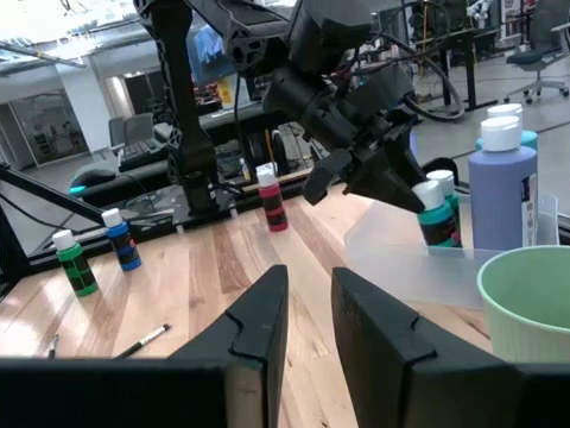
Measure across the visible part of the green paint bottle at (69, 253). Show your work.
Physical size ≈ 9.8 cm
Opposite edges: (60, 232), (88, 292)
Size in pixels = √((88 - 60)² + (292 - 232)²) = 66 px
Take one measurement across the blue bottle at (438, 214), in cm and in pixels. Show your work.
Physical size ≈ 3.3 cm
Opposite edges: (418, 221), (451, 211)
Size in pixels = √((451 - 418)² + (221 - 211)²) = 34 px
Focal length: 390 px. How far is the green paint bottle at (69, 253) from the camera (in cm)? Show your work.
Distance from the camera = focal length · physical size / size in pixels = 390 · 9.8 / 66 = 57.9 cm
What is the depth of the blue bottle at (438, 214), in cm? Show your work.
Distance from the camera = focal length · physical size / size in pixels = 390 · 3.3 / 34 = 37.9 cm
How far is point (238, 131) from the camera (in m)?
1.264
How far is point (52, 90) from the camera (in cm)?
437.6
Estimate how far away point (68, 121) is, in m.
4.523
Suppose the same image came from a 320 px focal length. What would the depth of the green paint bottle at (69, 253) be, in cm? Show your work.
Distance from the camera = focal length · physical size / size in pixels = 320 · 9.8 / 66 = 47.5 cm
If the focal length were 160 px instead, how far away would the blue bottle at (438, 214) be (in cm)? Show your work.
Distance from the camera = focal length · physical size / size in pixels = 160 · 3.3 / 34 = 15.5 cm
